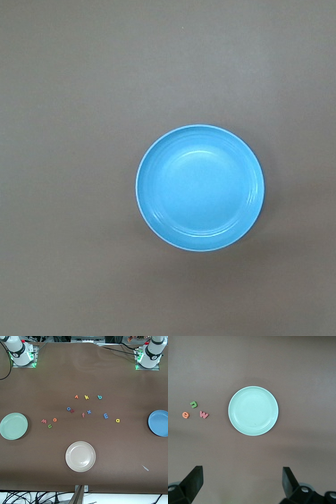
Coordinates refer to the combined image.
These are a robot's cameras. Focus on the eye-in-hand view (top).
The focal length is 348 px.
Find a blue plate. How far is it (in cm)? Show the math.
Pixel: (201, 187)
Opposite edges: (135, 188), (265, 188)
Apparent size = 265 − 135 = 130 px
Real size ≈ 19.8 cm
Depth = focal length × real size / apparent size = 348 × 19.8 / 130 = 53.0 cm
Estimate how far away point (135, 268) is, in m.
0.584
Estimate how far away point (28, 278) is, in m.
0.588
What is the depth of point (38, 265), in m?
0.583
